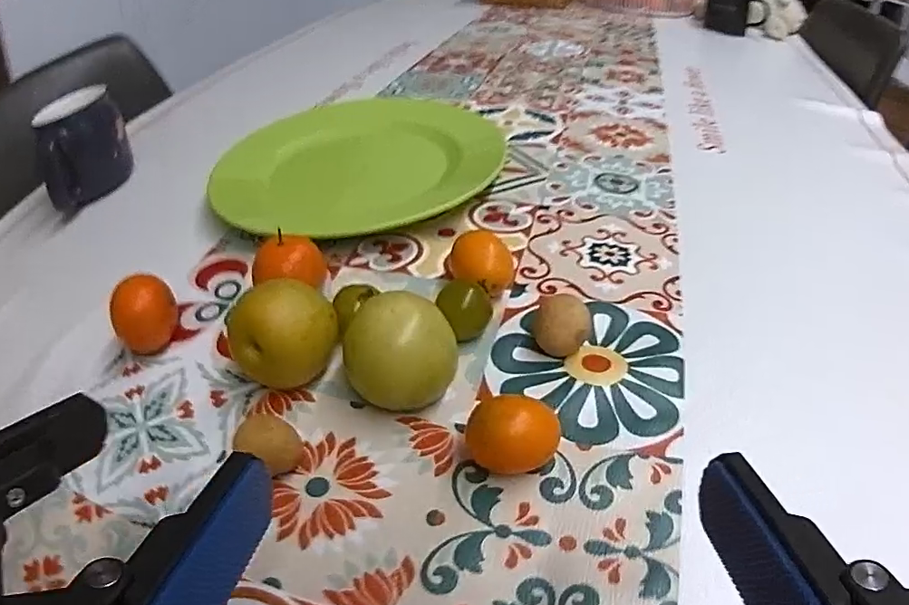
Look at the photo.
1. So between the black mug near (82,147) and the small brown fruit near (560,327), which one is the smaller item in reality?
small brown fruit
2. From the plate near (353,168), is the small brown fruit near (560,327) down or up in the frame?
down
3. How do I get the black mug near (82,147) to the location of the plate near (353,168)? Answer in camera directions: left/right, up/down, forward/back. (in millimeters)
243 to the right / 29 down / 39 forward
